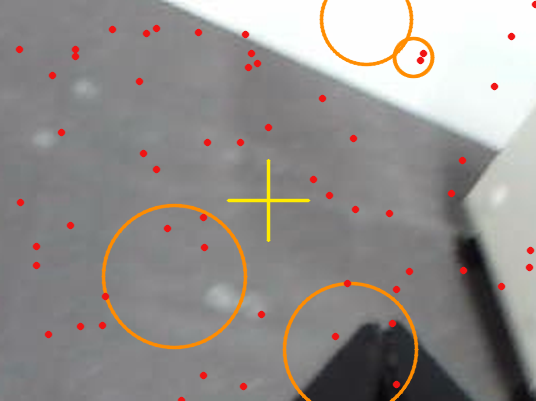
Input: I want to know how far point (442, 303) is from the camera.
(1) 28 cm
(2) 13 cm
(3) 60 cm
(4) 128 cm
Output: 3
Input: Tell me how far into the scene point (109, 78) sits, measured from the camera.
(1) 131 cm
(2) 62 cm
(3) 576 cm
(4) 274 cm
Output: 2
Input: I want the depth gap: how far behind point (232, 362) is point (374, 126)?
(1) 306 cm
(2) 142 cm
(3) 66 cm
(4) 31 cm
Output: 4
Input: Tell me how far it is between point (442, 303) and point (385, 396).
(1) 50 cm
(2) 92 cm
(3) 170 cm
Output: 1
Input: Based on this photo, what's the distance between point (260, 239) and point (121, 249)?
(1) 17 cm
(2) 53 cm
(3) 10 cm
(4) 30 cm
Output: 3
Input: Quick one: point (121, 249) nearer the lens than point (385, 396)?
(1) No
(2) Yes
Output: 1
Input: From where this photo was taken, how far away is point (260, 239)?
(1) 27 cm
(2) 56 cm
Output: 2
